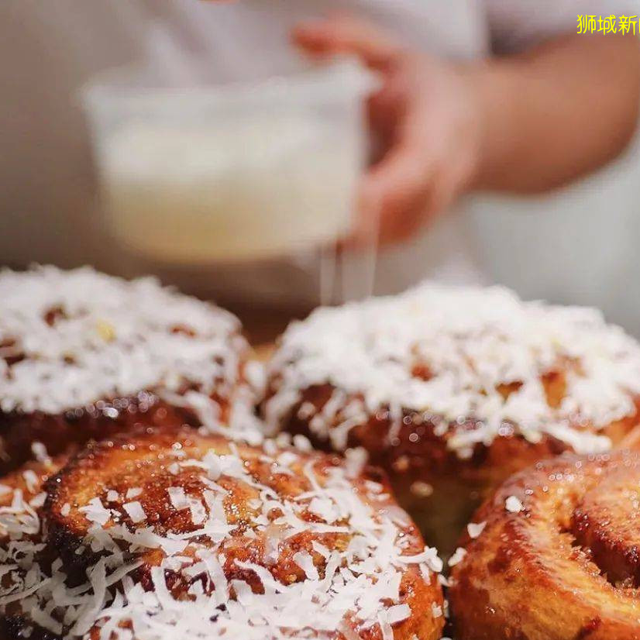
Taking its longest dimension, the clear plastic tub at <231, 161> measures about 9.7 cm.
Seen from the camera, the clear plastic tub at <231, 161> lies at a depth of 48.7 cm.
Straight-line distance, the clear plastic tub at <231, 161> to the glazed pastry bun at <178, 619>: 23.2 cm.
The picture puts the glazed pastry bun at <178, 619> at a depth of 30.0 cm.
